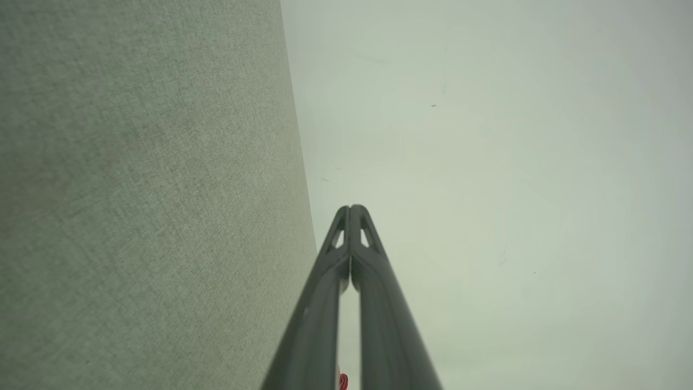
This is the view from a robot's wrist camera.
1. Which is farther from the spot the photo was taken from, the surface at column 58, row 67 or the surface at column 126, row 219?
The surface at column 126, row 219 is the more distant one.
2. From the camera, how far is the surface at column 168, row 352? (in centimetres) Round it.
Close to 17 centimetres.
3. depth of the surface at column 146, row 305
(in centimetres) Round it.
I'd say 16 centimetres.
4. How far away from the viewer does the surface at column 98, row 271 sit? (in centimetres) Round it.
That's 13 centimetres.
